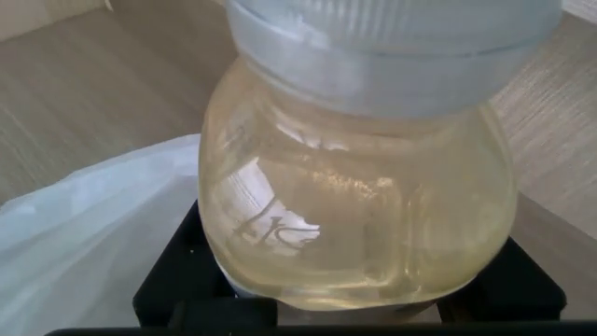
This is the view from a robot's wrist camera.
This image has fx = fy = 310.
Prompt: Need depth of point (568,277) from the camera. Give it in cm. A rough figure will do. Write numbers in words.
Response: twenty-eight centimetres

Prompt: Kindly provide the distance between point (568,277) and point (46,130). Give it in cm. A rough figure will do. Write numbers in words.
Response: fifty-four centimetres

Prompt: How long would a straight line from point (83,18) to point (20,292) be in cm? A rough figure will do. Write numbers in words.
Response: forty-one centimetres

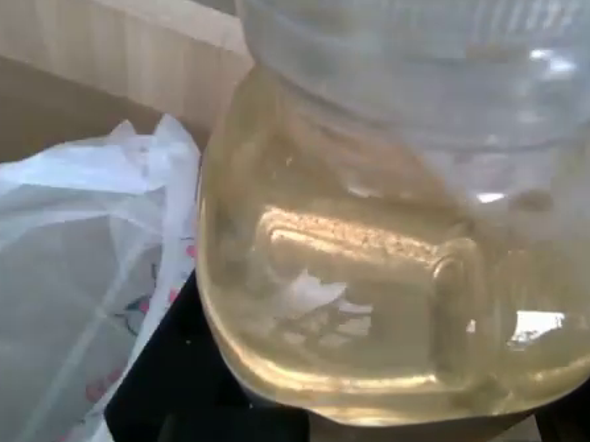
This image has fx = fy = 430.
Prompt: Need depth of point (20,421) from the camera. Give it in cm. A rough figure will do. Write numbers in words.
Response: thirty-three centimetres

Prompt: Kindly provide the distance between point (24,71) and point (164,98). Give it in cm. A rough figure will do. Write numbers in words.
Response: fifteen centimetres

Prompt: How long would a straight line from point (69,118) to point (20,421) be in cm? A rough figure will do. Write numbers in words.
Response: thirty-one centimetres

